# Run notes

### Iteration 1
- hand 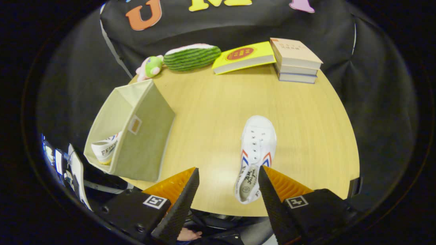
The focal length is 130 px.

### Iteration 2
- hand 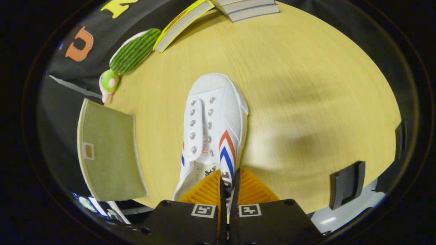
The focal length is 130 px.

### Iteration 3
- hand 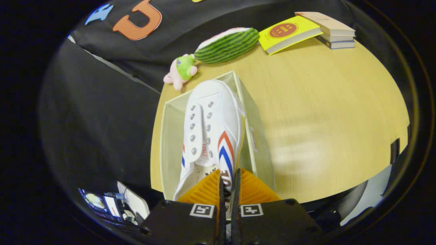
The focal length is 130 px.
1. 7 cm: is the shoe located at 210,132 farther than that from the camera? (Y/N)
Y
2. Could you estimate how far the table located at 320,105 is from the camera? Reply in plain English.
Looks like 27.6 cm.
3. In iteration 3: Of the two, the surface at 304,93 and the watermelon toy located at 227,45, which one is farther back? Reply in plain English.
Looks like the watermelon toy located at 227,45.
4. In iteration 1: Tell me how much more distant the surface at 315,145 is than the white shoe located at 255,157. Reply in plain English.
Just about 4.0 cm.
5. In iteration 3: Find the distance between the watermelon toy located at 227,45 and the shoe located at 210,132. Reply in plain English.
Approximately 44.9 cm.
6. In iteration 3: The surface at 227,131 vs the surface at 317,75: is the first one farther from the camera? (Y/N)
N
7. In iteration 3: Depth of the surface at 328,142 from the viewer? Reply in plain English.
Close to 23.7 cm.
